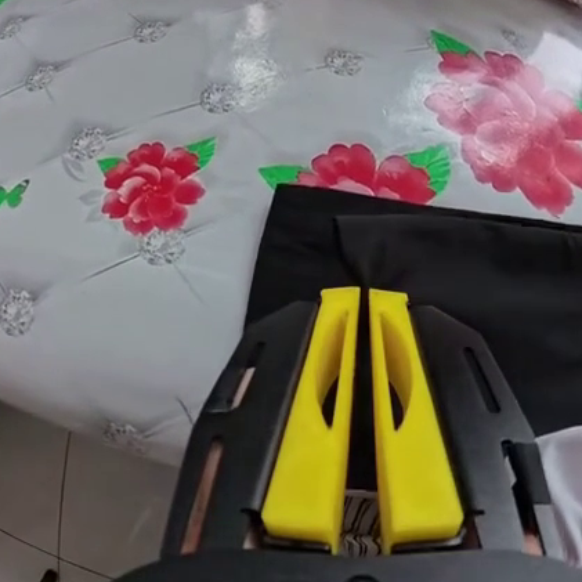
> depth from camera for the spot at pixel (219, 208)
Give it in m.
0.330
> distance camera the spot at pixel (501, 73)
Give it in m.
0.392
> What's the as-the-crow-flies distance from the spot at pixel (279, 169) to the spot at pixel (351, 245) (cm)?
9.7
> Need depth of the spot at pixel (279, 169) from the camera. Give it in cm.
34.3
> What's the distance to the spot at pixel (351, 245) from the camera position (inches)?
12.5
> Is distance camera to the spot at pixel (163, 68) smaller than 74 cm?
yes
